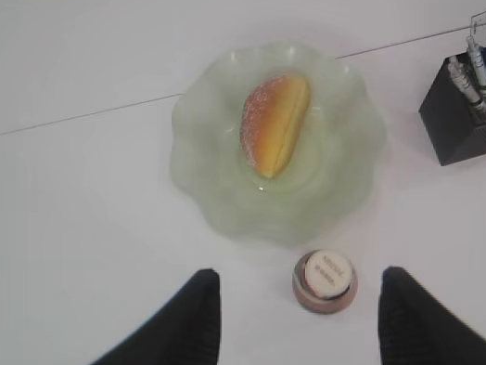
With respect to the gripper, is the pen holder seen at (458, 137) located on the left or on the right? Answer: right
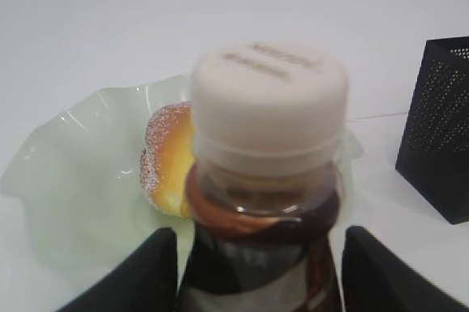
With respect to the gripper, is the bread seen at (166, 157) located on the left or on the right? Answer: left
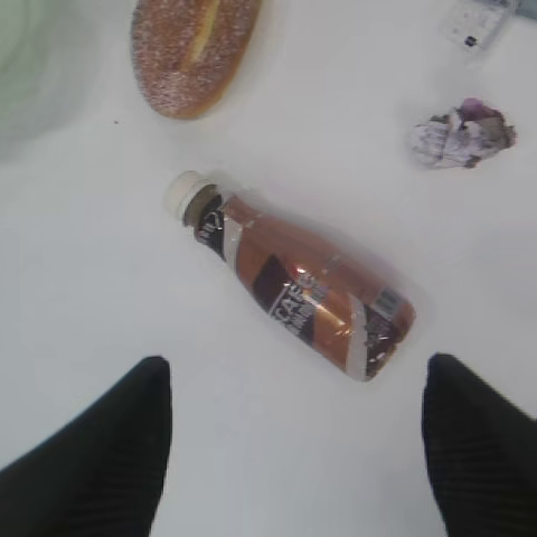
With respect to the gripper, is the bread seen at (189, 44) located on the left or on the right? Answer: left
